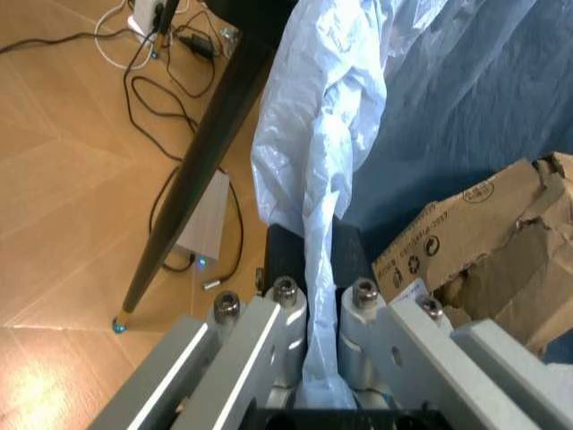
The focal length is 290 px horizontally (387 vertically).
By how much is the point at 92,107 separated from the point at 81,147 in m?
0.119

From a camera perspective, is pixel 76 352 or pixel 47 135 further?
pixel 47 135

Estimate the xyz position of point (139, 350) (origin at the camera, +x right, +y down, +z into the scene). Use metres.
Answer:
(-0.368, 0.250, 0.727)

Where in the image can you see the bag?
(312, 135)

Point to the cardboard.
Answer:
(474,243)

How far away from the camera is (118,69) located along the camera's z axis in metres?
0.978

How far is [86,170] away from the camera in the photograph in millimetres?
809

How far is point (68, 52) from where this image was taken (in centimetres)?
90.4

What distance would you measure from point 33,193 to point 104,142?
0.210 meters

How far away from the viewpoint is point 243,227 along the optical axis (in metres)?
1.030

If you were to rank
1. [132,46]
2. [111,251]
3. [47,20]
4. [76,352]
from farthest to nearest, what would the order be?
[132,46]
[47,20]
[111,251]
[76,352]

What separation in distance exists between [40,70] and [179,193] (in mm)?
748

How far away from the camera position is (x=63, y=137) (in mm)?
803

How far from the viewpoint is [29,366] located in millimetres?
611

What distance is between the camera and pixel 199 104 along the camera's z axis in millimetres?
1116

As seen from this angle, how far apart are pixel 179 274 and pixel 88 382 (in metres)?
0.287

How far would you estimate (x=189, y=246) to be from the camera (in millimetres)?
850

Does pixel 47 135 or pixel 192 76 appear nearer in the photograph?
pixel 47 135

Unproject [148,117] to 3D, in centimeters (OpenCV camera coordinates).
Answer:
(-46.4, -25.7, 97.6)
